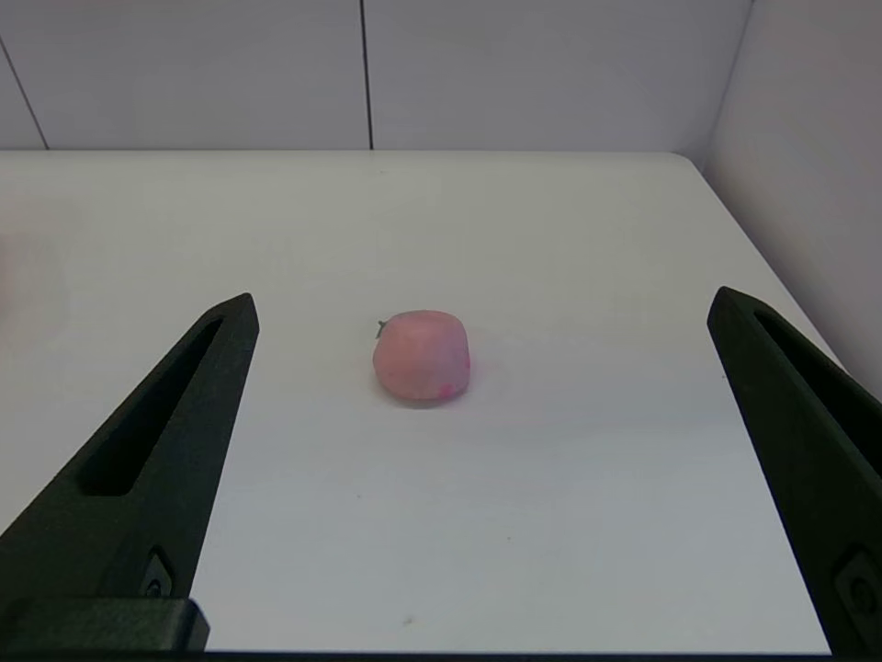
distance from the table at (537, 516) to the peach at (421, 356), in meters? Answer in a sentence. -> Taking depth into account, the table and the peach are 0.120 m apart.
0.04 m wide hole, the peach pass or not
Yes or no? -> no
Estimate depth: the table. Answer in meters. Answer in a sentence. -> The table is at a depth of 0.333 m.
